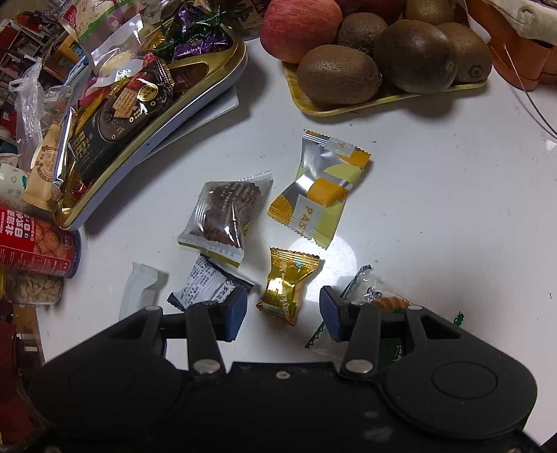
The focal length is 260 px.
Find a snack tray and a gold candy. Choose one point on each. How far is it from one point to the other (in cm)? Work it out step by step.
Snack tray: at (181, 115), depth ≈ 20.1 cm
Gold candy: at (287, 284), depth ≈ 16.9 cm
Offset across the image ≈ 16.5 cm
Depth offset = 20.1 - 16.9 = 3.2 cm
Total distance = √(offset across the image² + depth offset²) = √(16.5² + 3.2²) = 16.8 cm
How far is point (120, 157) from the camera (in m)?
0.203
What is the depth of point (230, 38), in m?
0.192
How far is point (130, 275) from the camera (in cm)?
21.1
